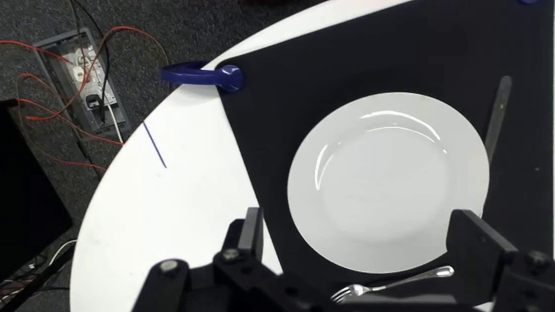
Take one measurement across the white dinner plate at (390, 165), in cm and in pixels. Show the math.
True size ≈ 24.3 cm
Edges: (318, 252), (456, 110)
Apparent size = √((456 - 318)² + (252 - 110)²) = 198 px
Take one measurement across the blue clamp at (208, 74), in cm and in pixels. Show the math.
True size ≈ 9.7 cm
Edges: (163, 67), (243, 80)
Apparent size = √((243 - 163)² + (80 - 67)²) = 81 px
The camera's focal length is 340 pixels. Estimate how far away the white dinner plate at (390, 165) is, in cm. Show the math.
Depth = focal length × true size / apparent size = 340 × 24.3 / 198 = 41.7 cm
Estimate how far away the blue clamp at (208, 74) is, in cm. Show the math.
Depth = focal length × true size / apparent size = 340 × 9.7 / 81 = 40.7 cm
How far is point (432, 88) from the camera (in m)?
0.394
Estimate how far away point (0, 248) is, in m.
1.059
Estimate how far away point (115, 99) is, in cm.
117.3
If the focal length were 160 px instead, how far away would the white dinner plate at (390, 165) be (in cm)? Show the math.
Depth = focal length × true size / apparent size = 160 × 24.3 / 198 = 19.6 cm
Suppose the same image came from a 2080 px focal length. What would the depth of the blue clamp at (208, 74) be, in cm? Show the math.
Depth = focal length × true size / apparent size = 2080 × 9.7 / 81 = 249.1 cm
